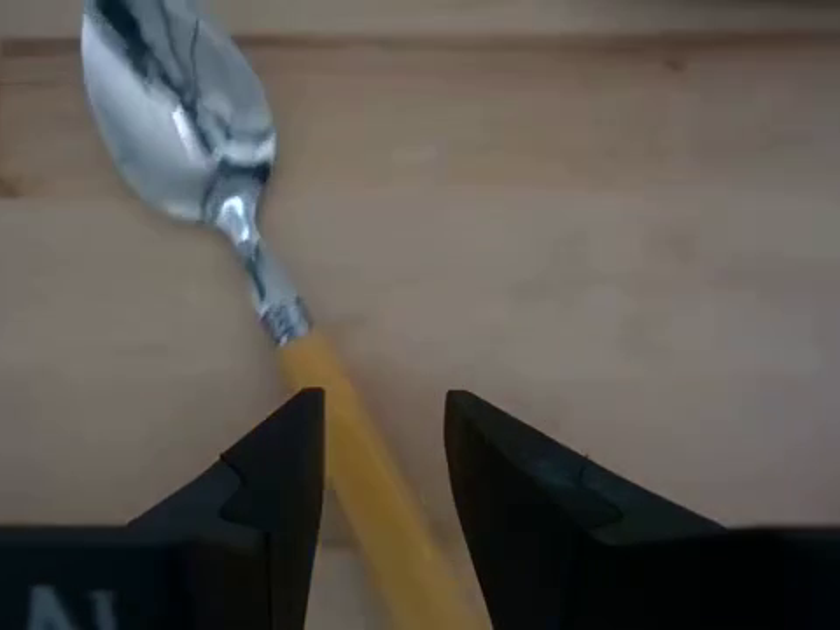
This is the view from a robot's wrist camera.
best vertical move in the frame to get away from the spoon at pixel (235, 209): down
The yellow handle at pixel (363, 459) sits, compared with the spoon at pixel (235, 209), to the right in the photo.
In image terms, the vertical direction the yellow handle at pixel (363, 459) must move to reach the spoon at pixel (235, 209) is up.
